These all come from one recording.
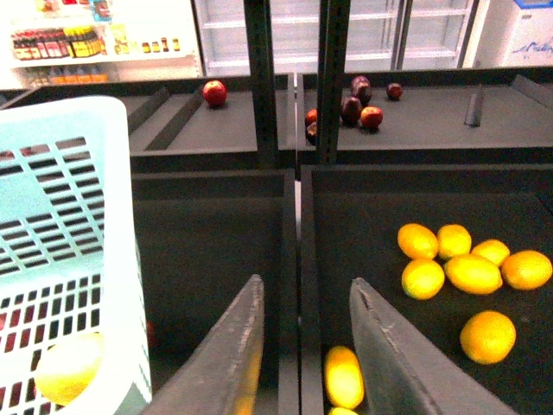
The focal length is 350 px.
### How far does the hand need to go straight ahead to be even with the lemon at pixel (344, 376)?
21.6 centimetres.

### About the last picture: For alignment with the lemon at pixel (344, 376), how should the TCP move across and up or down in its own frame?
Right 8.3 centimetres and down 35.9 centimetres.

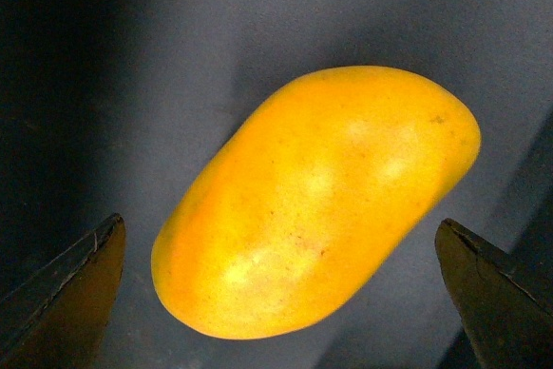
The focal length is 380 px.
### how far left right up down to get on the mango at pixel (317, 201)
Right 1.0 centimetres and up 0.9 centimetres.

